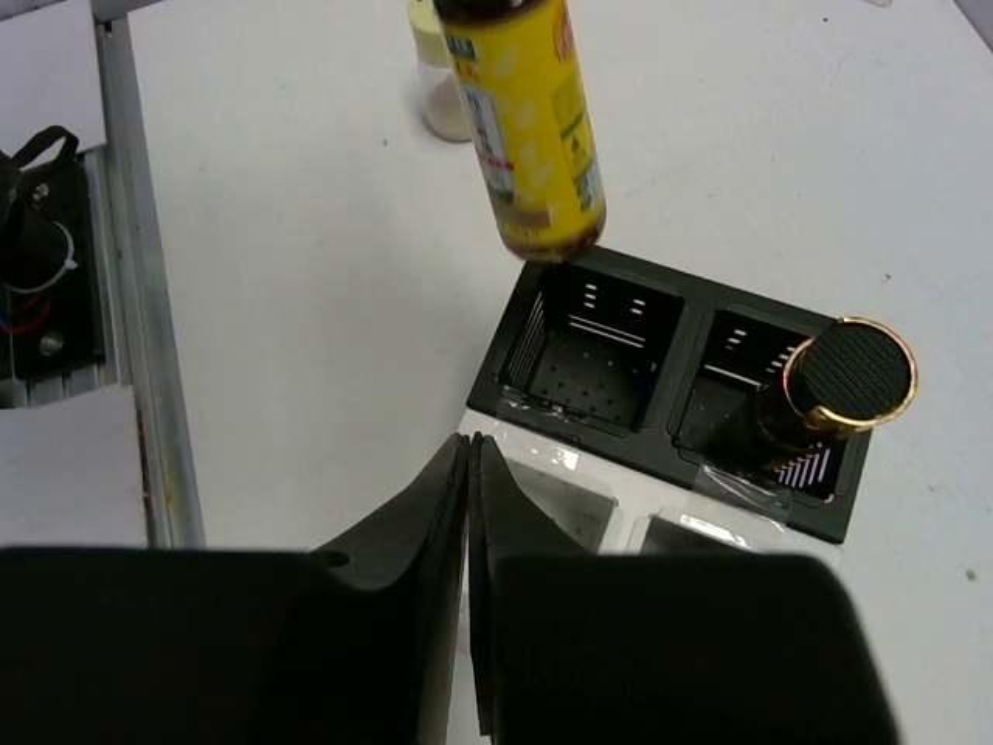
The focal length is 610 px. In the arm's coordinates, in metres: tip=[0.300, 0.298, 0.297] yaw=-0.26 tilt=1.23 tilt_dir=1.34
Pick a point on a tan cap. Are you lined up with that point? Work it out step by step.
Tan cap: pixel (432, 53)
Where the gripper would land if lowered vertically: (519, 543)
Offset right in the picture ≈ -0.057 m
Offset up in the picture ≈ 0.328 m
Picture right, in the arm's axes = (cos(yaw), sin(yaw)) = (cos(-0.26), sin(-0.26)) = (0.966, -0.257)
Picture up, in the arm's axes = (-sin(yaw), cos(yaw)) = (0.257, 0.966)
Move = offset right * picture right + offset up * picture up = -0.057 * (0.966, -0.257) + 0.328 * (0.257, 0.966) = (0.029, 0.331) m
New position = tip + move = (0.300, 0.298) + (0.029, 0.331) = (0.329, 0.629) m
Length of the move = sqrt(0.029^2 + 0.331^2) = 0.332 m
Lined up (within 0.02 m)? 0.332 >= 0.02, so no
